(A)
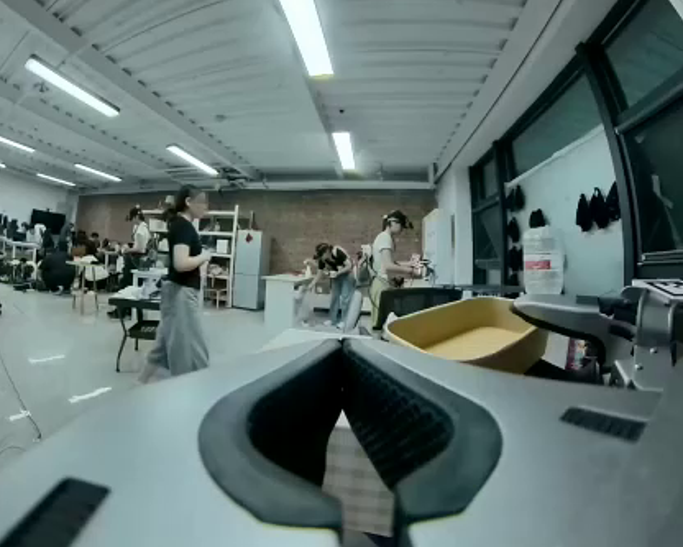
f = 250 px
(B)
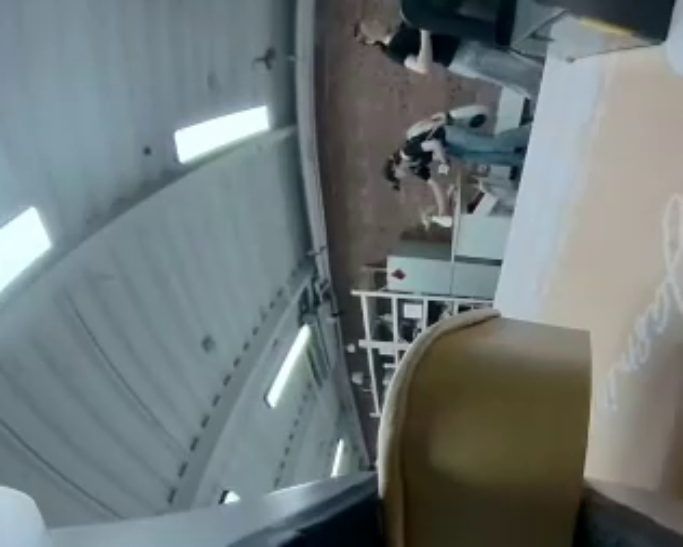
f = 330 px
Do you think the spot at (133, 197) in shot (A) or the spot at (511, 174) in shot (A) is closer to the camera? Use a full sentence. In the comparison between the spot at (133, 197) in shot (A) and the spot at (511, 174) in shot (A), the closer to the camera is the spot at (511, 174) in shot (A).
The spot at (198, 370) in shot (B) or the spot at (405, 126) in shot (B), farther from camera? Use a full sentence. Given the spot at (198, 370) in shot (B) and the spot at (405, 126) in shot (B), the farther one from the lens is the spot at (405, 126) in shot (B).
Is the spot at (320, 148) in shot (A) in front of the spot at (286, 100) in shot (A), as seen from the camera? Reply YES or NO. NO.
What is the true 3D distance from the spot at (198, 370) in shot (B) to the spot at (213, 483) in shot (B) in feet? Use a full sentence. The spot at (198, 370) in shot (B) and the spot at (213, 483) in shot (B) sit about 4.2 feet from each other.
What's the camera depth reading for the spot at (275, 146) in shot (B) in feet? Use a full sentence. In camera coordinates, the spot at (275, 146) in shot (B) has a depth of 16.7 feet.
